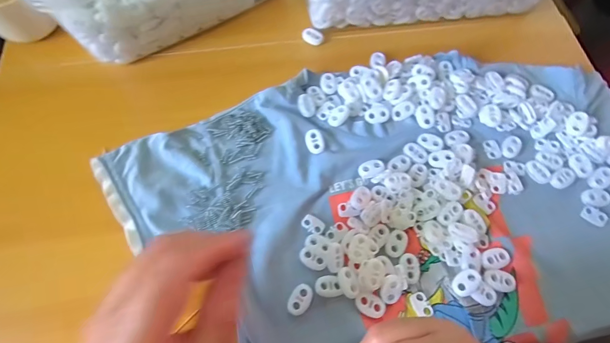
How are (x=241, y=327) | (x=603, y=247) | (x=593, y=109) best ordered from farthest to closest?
(x=593, y=109), (x=603, y=247), (x=241, y=327)

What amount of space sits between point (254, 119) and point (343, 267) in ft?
0.495

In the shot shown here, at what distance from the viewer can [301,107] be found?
0.293m

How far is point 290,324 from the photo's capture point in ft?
0.766

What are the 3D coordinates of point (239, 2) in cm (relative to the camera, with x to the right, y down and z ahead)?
(-6.8, -17.5, 33.2)

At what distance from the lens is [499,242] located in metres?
0.253

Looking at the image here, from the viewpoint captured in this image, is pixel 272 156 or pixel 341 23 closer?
pixel 272 156

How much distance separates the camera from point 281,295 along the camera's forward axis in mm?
241

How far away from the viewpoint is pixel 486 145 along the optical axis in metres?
0.289

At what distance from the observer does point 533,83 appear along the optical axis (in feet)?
1.019

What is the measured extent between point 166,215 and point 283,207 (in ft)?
0.312

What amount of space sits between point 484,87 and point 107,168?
0.347 meters

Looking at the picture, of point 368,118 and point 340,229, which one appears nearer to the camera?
point 340,229

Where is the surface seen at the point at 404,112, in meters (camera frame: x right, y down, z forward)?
(0.092, -0.055, 0.297)

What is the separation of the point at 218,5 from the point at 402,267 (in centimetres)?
29.7

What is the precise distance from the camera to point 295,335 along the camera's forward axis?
23.1 cm

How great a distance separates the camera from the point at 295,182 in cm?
27.5

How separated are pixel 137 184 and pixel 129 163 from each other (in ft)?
0.073

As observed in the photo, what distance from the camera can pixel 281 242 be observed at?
0.255 meters

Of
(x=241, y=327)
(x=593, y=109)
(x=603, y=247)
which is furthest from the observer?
(x=593, y=109)

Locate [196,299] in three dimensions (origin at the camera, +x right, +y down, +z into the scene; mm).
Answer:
(-51, 60, 150)

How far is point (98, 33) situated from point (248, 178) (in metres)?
0.184

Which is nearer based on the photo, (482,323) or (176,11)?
(482,323)
